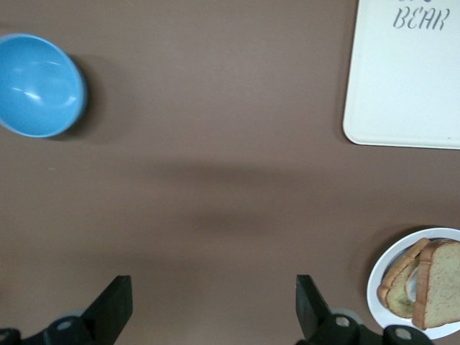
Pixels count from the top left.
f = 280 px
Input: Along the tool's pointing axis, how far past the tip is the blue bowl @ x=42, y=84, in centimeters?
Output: ~26 centimeters
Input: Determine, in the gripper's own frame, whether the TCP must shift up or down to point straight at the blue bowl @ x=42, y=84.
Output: up
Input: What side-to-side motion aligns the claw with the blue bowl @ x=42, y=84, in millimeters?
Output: left by 273 millimeters
